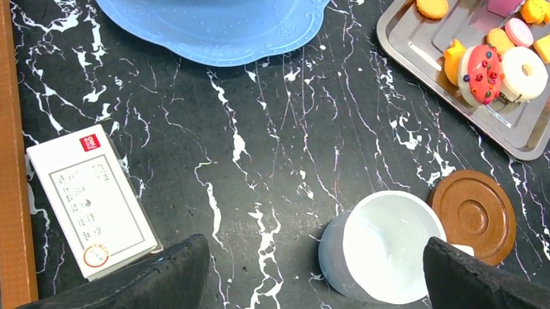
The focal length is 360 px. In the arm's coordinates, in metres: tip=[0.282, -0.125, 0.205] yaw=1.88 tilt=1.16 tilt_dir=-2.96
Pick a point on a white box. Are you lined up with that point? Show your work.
White box: pixel (104, 223)
Spot straight below the gripper: (259, 273)
Offset right in the image ~ -0.123 m
Offset up in the image ~ 0.032 m
Image right, in the arm's axes = (cos(yaw), sin(yaw)) = (cos(1.88), sin(1.88)) = (-0.304, 0.953)
Image up, in the arm's axes = (-sin(yaw), cos(yaw)) = (-0.953, -0.304)
Move = offset right * image right + offset up * image up = -0.123 * (-0.304, 0.953) + 0.032 * (-0.953, -0.304) = (0.007, -0.127) m
Target = tip + move = (0.282, -0.125) + (0.007, -0.127) = (0.289, -0.252) m
Length of the move = sqrt(0.007**2 + (-0.127)**2) = 0.127 m
Lined up (within 0.02 m)? 0.127 >= 0.02, so no
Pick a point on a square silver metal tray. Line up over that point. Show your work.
Square silver metal tray: pixel (416, 37)
Spot straight below the gripper: (259, 273)
Offset right in the image ~ 0.178 m
Offset up in the image ~ 0.290 m
Image right, in the arm's axes = (cos(yaw), sin(yaw)) = (cos(1.88), sin(1.88)) = (-0.304, 0.953)
Image up, in the arm's axes = (-sin(yaw), cos(yaw)) = (-0.953, -0.304)
Move = offset right * image right + offset up * image up = 0.178 * (-0.304, 0.953) + 0.290 * (-0.953, -0.304) = (-0.330, 0.081) m
Target = tip + move = (0.282, -0.125) + (-0.330, 0.081) = (-0.048, -0.044) m
Length of the move = sqrt((-0.330)**2 + 0.081**2) = 0.340 m
Already lined up (within 0.02 m)? 0.340 >= 0.02, so no
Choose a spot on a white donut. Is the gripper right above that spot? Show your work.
White donut: pixel (525, 78)
Spot straight below the gripper: (259, 273)
Offset right in the image ~ 0.305 m
Offset up in the image ~ 0.236 m
Image right, in the arm's axes = (cos(yaw), sin(yaw)) = (cos(1.88), sin(1.88)) = (-0.304, 0.953)
Image up, in the arm's axes = (-sin(yaw), cos(yaw)) = (-0.953, -0.304)
Move = offset right * image right + offset up * image up = 0.305 * (-0.304, 0.953) + 0.236 * (-0.953, -0.304) = (-0.318, 0.219) m
Target = tip + move = (0.282, -0.125) + (-0.318, 0.219) = (-0.036, 0.094) m
Length of the move = sqrt((-0.318)**2 + 0.219**2) = 0.386 m
Lined up (within 0.02 m)? 0.386 >= 0.02, so no
